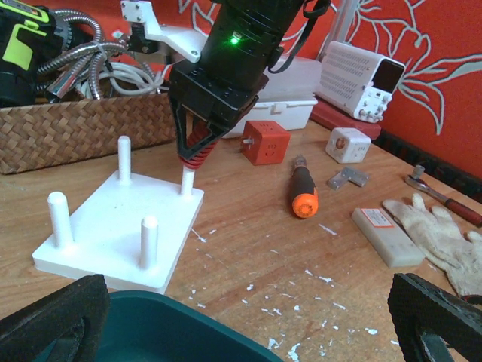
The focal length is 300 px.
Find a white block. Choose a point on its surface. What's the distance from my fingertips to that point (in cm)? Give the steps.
Where the fingertips would meet: pixel (248, 288), depth ≈ 9.5 cm
White block: pixel (349, 145), depth ≈ 55.6 cm
Forward = object depth - fingertip depth = 55.6 - 9.5 = 46.1 cm
Right of the fingertips ≈ 19.5 cm
Down from the fingertips ≈ -10.8 cm
Straight-line distance = sqrt(forward^2 + right^2 + down^2) = sqrt(46.1^2 + 19.5^2 + (-10.8)^2) = 51.2 cm
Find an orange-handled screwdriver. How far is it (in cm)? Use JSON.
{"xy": [303, 192], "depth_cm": 39.3}
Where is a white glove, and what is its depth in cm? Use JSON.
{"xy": [434, 231], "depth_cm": 42.9}
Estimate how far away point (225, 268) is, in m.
0.308
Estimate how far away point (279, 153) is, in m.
0.515
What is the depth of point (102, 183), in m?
0.381
